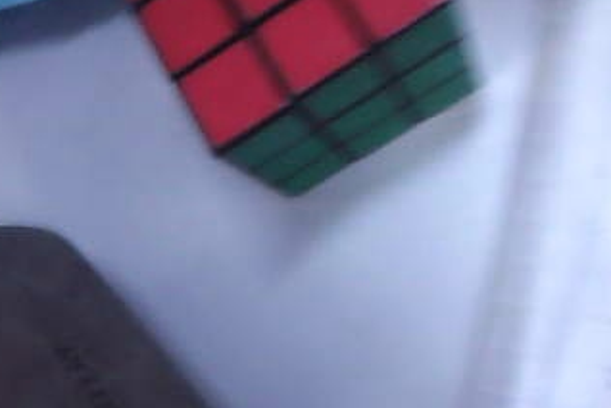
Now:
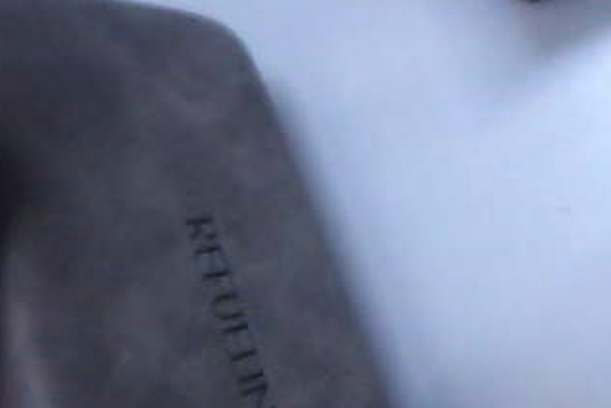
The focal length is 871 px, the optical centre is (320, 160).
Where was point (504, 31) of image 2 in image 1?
[276, 221]
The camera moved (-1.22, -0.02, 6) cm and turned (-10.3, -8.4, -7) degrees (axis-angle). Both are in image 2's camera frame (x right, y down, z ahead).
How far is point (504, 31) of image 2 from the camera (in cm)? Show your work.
Match in image 1: (276, 221)
Lens distortion: small
With the camera's turn undone = (276, 221) rotated by (10.3, 8.4, 7) degrees = (407, 66)
Disparity in x = 407 − 504 = -97 px
Pixels from centre = 407 − 320 = 87 px
Depth = (focal length × move right − pixels from centre × move ahead) ÷ disparity = (871 × (-1.22) − 87 × 6) ÷ (-97) = (-1062.62 − 522) ÷ (-97) = -1584.62 ÷ (-97) = 16.3 cm
